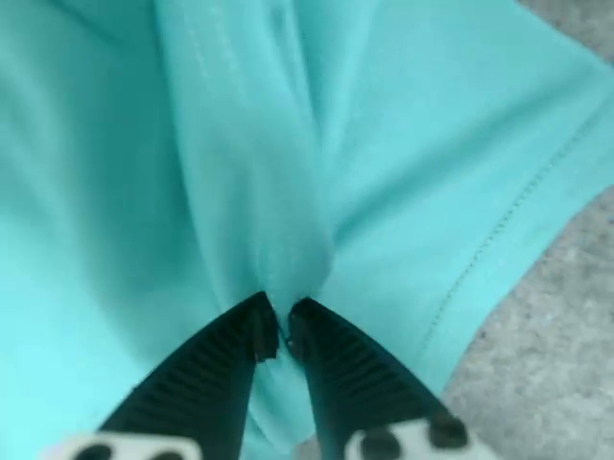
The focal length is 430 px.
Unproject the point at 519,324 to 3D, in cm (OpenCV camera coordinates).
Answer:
(7.3, 3.2, 14.8)

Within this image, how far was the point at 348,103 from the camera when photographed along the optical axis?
0.11 metres

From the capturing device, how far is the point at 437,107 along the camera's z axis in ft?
0.36

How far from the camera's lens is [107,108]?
11.2 centimetres

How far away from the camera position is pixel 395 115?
4.37 inches

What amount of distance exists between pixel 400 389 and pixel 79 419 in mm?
127

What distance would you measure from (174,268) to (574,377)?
0.14 m

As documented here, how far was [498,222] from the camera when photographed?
0.12 metres

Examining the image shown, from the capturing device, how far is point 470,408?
0.16 metres

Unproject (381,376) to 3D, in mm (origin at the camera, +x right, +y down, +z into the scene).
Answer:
(16, 31, 93)

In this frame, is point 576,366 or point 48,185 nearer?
point 48,185

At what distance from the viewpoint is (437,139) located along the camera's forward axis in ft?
0.37

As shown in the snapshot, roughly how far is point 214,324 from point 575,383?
5.28 inches

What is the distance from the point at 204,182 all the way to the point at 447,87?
67mm

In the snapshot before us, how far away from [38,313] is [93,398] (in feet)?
0.12

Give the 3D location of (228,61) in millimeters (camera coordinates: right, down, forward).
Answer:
(-18, -41, 104)

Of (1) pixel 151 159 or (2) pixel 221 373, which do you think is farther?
(1) pixel 151 159

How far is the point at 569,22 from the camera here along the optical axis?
10.9cm

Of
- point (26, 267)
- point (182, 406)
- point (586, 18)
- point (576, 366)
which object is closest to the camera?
point (182, 406)

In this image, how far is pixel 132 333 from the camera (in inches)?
5.50

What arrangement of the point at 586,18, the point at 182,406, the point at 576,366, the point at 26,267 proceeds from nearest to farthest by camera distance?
the point at 182,406 → the point at 586,18 → the point at 26,267 → the point at 576,366

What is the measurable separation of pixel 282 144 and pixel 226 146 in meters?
0.01

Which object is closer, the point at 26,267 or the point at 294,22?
the point at 294,22
